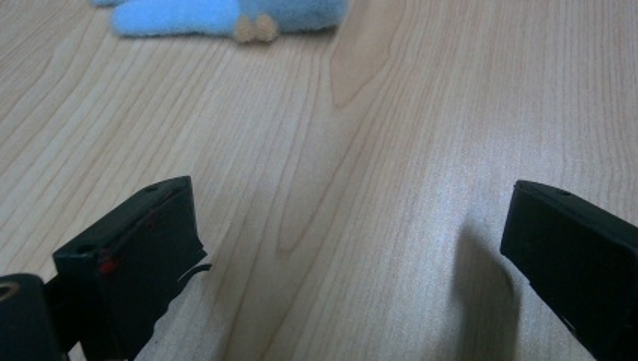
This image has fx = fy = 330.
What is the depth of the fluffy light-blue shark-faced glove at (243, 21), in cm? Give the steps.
Physical size ~ 10.0 cm
Edge pixels: (113, 21), (340, 21)
Size in the image = 340 - 113 = 227 px
Distance from the camera = focal length * physical size / size in the image = 330 * 10.0 / 227 = 14.5 cm
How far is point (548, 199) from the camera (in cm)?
7.2
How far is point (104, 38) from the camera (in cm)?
14.7
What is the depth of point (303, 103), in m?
0.127
